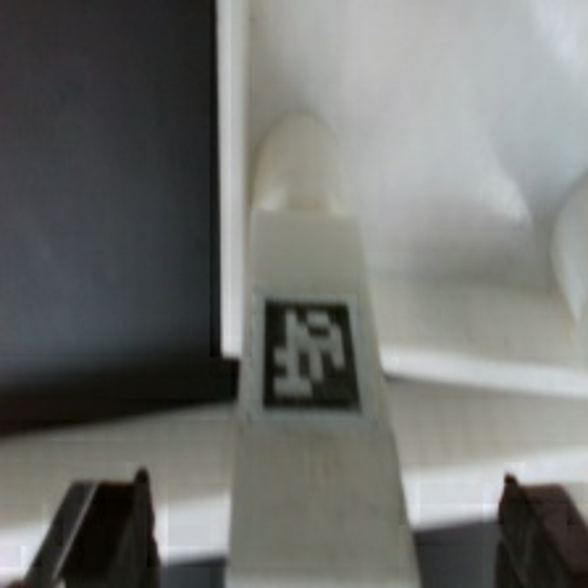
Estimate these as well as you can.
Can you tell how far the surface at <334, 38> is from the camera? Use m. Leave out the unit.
0.133
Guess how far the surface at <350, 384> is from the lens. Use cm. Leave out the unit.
8.6
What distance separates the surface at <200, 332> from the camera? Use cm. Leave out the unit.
18.2
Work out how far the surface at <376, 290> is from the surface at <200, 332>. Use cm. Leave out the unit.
7.7
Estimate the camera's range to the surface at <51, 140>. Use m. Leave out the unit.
0.149
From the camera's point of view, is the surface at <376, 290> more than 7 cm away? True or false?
True
